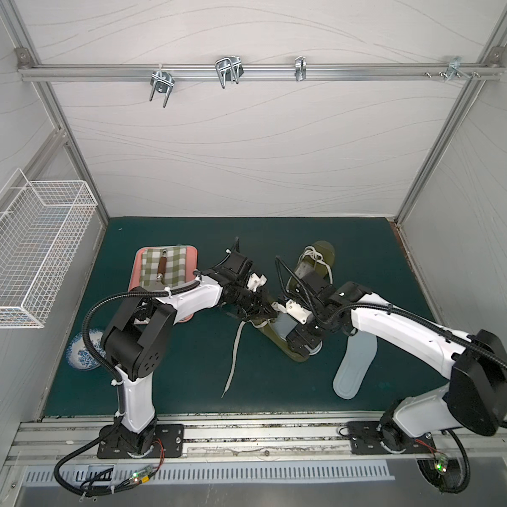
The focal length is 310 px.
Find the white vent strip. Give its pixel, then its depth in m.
(290, 473), 0.713 m
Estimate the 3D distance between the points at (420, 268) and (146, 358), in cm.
105.6
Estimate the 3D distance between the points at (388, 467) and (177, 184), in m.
1.042
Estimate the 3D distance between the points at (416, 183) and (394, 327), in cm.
80.2
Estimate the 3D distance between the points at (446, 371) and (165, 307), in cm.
44.5
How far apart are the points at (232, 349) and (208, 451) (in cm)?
25.4
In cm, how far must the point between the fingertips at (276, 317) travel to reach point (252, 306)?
10.8
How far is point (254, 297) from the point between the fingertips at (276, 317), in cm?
11.2
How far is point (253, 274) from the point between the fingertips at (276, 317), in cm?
13.9
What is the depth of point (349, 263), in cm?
105.9
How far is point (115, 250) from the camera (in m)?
1.138
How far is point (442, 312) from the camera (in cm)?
103.9
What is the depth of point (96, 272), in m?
1.074
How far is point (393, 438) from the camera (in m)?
0.659
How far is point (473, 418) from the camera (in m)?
0.449
